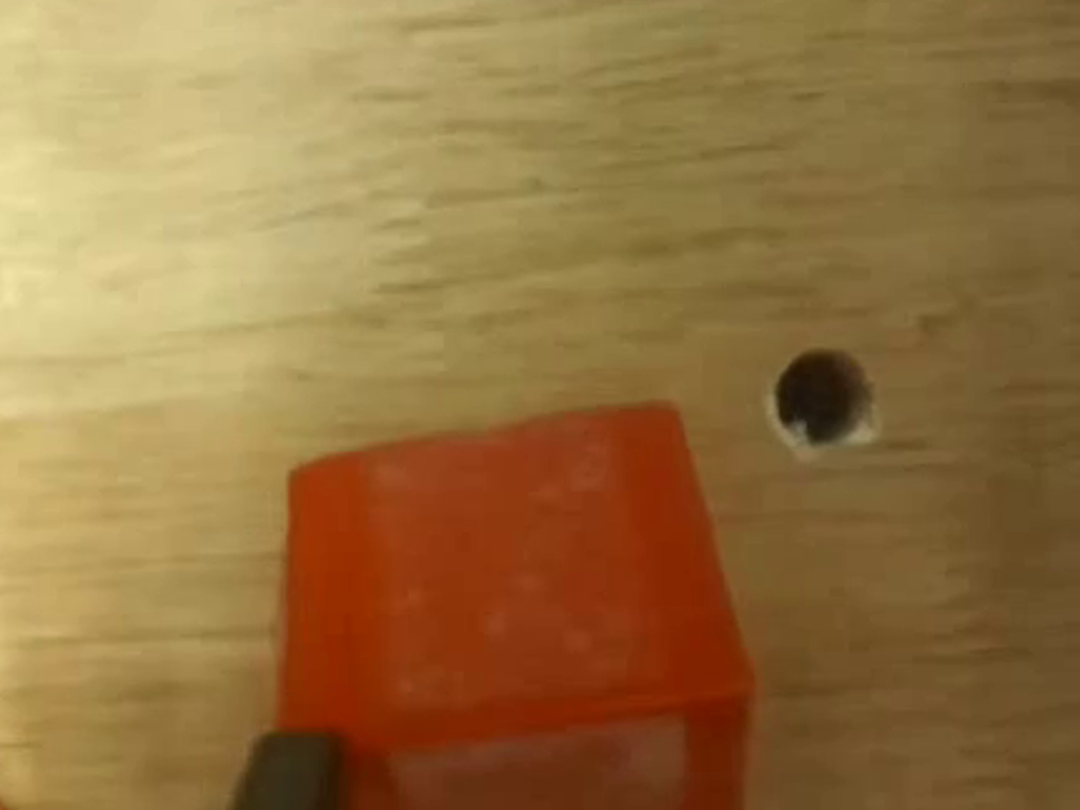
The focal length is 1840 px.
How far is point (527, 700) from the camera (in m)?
0.157
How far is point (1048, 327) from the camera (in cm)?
18.6
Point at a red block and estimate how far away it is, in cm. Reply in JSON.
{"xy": [507, 610], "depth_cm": 16.2}
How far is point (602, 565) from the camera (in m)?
0.165
